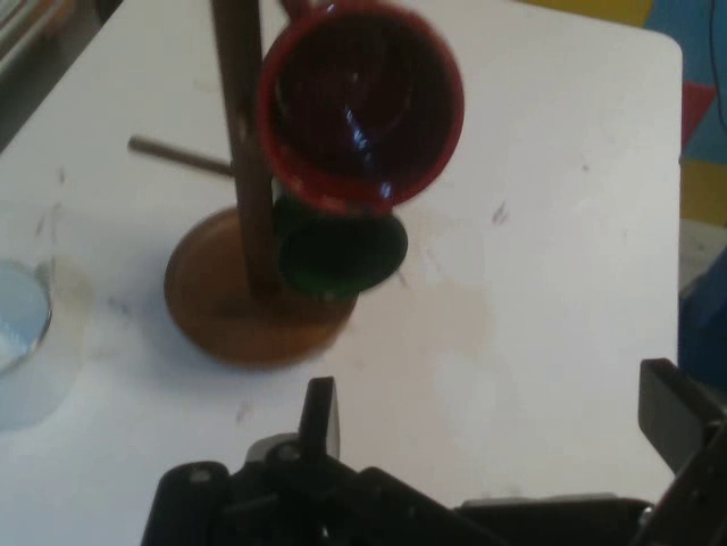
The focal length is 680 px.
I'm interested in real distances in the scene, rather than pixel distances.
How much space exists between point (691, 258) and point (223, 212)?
1.03 metres

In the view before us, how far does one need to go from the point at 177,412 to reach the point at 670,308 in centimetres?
39.5

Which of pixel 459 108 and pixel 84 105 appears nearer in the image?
pixel 459 108

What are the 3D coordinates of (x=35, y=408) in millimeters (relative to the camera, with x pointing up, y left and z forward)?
(-93, 223, 472)

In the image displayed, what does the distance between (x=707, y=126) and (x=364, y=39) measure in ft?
3.27

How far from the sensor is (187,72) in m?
0.69

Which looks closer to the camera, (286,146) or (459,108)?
(459,108)

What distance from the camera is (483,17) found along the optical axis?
0.77 metres

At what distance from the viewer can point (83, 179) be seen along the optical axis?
0.60 m

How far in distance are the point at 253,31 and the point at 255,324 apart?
0.788 ft

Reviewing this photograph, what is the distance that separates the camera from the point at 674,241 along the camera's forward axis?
60.3cm

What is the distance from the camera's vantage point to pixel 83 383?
499 millimetres

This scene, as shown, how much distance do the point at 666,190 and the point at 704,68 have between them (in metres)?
0.59

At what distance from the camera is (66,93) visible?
661 millimetres

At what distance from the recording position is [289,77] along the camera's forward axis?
15.38 inches

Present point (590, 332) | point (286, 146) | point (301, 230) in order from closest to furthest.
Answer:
1. point (286, 146)
2. point (301, 230)
3. point (590, 332)

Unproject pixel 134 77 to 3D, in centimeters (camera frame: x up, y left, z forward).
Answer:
(19.0, 22.5, 67.9)

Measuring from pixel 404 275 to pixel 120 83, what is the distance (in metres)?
0.34

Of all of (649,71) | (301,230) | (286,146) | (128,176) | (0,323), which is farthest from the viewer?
(649,71)

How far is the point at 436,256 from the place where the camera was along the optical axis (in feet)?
1.90

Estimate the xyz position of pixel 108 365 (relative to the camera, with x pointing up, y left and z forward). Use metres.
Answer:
(-0.069, 0.188, 0.508)

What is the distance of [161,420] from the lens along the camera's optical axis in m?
0.49
